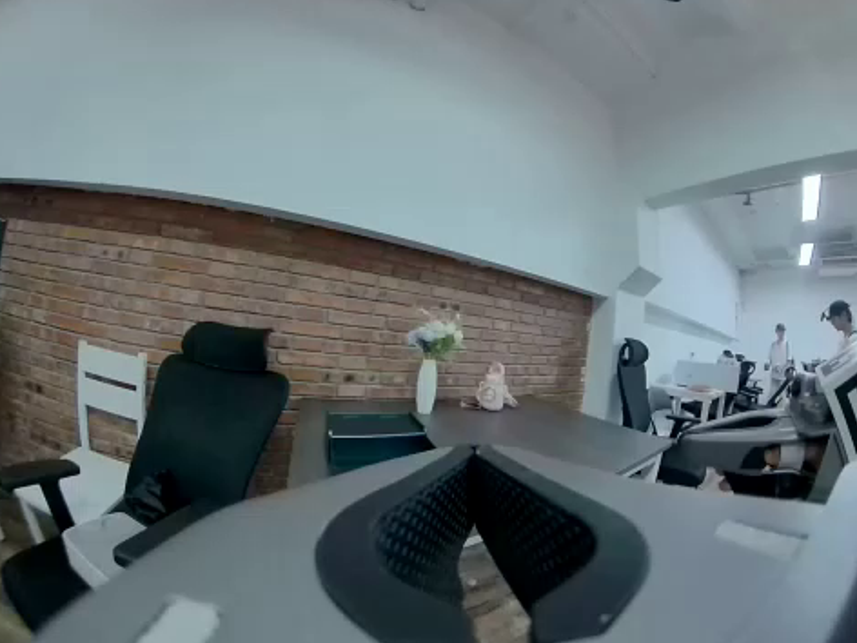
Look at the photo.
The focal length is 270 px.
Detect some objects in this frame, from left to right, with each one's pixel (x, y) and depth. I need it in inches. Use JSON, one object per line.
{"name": "dark green tray", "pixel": [354, 442], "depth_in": 22.7}
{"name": "white flower vase", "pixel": [427, 375], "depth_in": 40.3}
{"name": "pink plush toy", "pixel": [492, 395], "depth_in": 44.8}
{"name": "black office chair", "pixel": [636, 404], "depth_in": 58.0}
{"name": "white desk", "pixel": [678, 395], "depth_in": 79.0}

